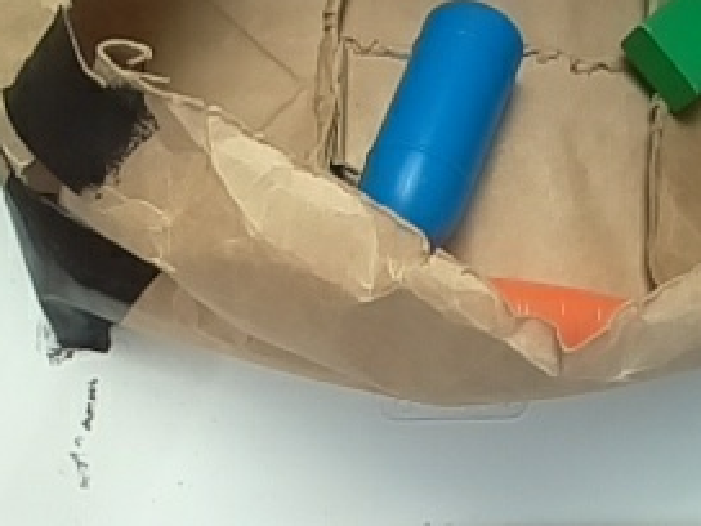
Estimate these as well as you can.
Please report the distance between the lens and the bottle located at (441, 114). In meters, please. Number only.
0.263
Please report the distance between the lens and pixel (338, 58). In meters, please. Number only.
0.296
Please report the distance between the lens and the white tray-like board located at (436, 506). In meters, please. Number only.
0.265
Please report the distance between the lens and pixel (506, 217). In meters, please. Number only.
0.287
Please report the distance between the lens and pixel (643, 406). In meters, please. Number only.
0.274
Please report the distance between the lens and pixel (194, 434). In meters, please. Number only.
0.270
